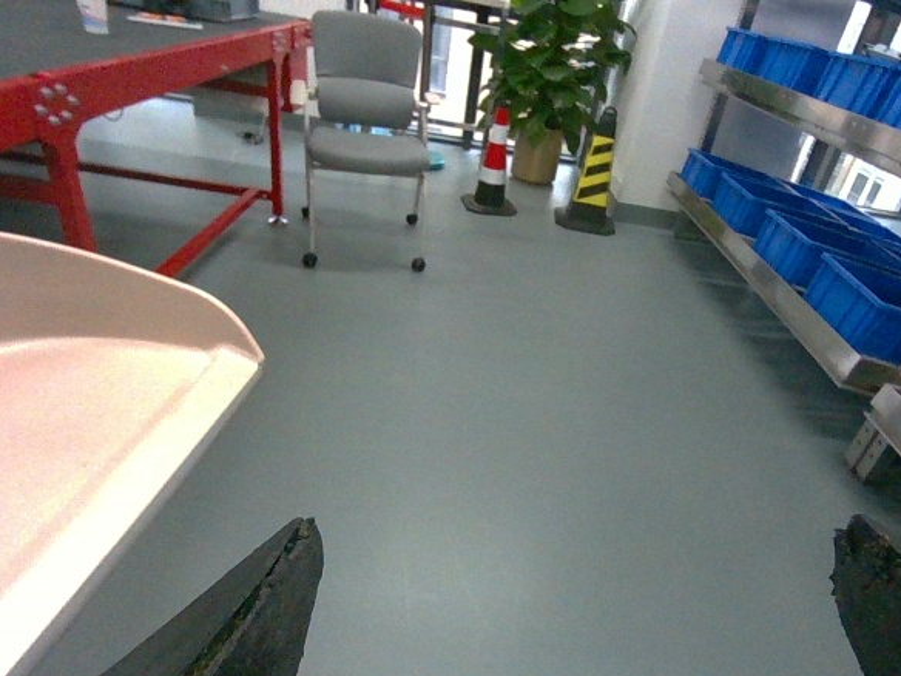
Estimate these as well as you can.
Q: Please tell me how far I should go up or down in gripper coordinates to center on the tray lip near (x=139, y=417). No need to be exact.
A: down 7 cm
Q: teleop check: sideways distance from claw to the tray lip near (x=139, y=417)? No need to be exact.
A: left 16 cm
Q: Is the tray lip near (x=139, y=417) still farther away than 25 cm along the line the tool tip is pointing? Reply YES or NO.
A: NO
